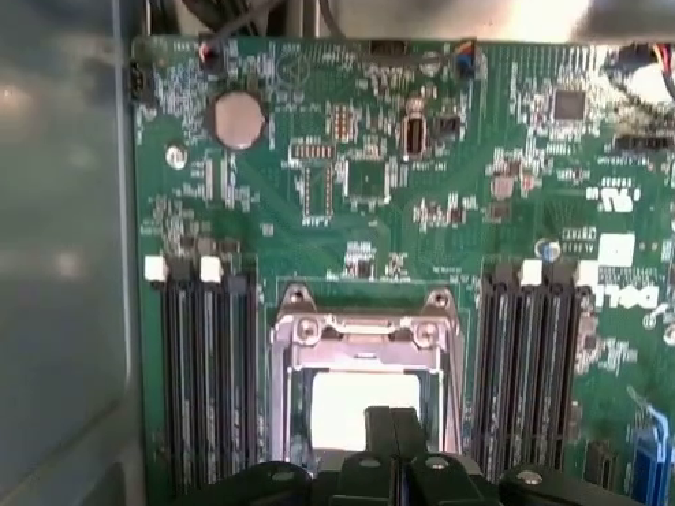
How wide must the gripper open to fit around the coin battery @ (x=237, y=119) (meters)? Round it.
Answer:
0.02 m
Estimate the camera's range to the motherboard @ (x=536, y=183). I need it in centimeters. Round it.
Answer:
20 cm
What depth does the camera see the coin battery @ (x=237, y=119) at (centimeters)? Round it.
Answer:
20 cm
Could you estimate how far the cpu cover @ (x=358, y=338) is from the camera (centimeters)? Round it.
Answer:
21 cm
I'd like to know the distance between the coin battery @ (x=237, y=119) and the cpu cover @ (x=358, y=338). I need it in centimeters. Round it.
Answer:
9 cm
